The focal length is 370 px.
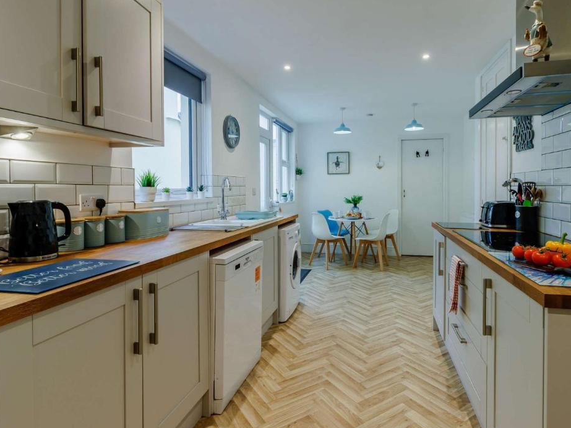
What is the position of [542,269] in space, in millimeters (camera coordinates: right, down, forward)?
(893, 194, 1312)

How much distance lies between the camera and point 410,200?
659cm

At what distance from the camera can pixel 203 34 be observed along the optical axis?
2.85 m

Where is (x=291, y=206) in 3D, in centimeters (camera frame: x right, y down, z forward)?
(10, -13, 640)

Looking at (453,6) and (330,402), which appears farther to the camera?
(453,6)

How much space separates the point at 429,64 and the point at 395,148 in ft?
9.71

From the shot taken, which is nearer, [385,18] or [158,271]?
[158,271]

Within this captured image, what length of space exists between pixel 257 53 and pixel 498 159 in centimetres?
231

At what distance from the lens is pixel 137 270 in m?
1.26

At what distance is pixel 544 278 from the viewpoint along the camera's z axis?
120 cm

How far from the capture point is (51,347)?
0.94 metres

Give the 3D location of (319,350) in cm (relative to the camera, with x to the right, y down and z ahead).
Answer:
(24, 99, 270)

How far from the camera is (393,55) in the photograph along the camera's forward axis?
3.37 metres

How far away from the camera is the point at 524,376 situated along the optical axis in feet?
3.98

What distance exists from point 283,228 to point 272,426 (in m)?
1.66

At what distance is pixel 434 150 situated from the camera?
646cm

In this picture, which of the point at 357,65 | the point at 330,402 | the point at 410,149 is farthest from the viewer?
the point at 410,149

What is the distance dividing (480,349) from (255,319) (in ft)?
4.01

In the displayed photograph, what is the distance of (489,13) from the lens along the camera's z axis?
259cm

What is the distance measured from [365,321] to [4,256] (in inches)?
108

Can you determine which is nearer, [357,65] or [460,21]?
[460,21]

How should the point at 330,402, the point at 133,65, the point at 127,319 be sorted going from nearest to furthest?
the point at 127,319
the point at 133,65
the point at 330,402

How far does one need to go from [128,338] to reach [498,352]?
1.38m
